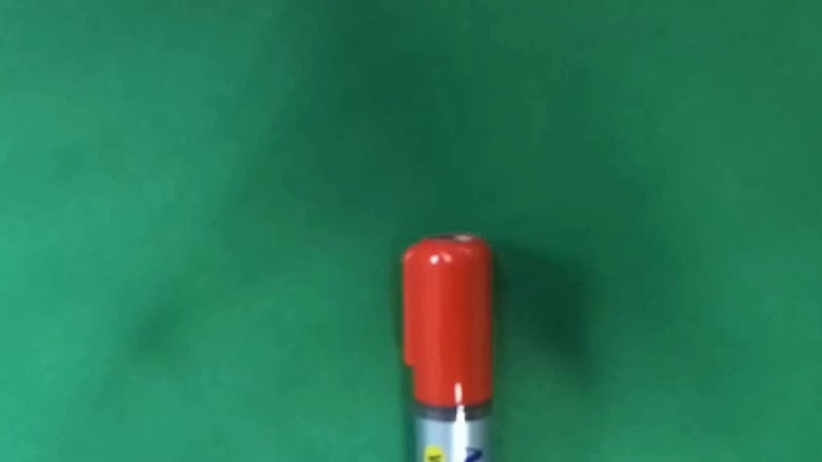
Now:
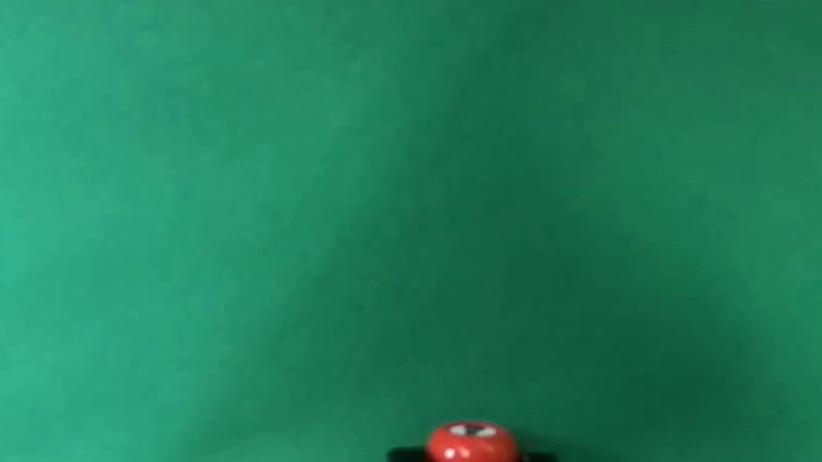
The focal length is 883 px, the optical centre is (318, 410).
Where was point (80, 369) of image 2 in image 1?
[49, 256]
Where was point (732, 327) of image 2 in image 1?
[614, 185]
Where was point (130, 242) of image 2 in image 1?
[87, 135]
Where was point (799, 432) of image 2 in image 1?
[671, 271]
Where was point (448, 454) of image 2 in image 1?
moved
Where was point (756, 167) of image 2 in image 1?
[629, 43]
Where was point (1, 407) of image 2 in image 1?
out of view
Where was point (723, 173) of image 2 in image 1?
[602, 49]
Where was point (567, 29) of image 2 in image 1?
out of view
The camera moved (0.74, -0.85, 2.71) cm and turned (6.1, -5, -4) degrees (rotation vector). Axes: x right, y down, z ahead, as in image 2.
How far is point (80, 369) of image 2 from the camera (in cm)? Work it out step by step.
Same point in image 1: (49, 256)
Lens distortion: small
Without the rotation = (49, 256) rotated by (-6.1, 5, 4) degrees = (142, 339)
Parallax in x = 142 - 80 = 62 px
Pixels from centre = 142 - 318 = -176 px
Depth = (focal length * move right - pixels from centre * move ahead) / parallax = (883 * 0.74 - (-176) * 2.71) / 62 = (653.42 - (-476.96)) / 62 = 1130.38 / 62 = 18.2 cm
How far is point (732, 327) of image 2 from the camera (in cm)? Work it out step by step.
Same point in image 1: (614, 185)
Lens distortion: small
Without the rotation = (614, 185) rotated by (-6.1, 5, 4) degrees = (708, 301)
Parallax in y = 301 - 327 = -26 px
Pixels from centre = 301 - 410 = -109 px
Depth = (focal length * move down - pixels from centre * move ahead) / parallax = (883 * (-0.85) - (-109) * 2.71) / (-26) = (-750.55 - (-295.39)) / (-26) = -455.16 / (-26) = 17.5 cm
